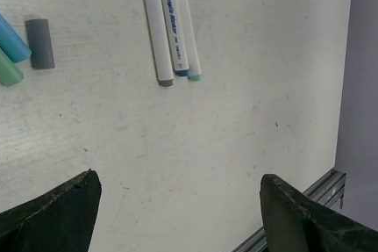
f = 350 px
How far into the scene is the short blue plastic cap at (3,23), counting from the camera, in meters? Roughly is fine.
~0.19 m.
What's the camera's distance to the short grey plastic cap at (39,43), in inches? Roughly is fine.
~8 in.
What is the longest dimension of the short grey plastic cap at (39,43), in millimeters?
~30 mm.
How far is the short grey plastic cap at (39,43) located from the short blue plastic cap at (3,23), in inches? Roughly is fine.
~1 in.
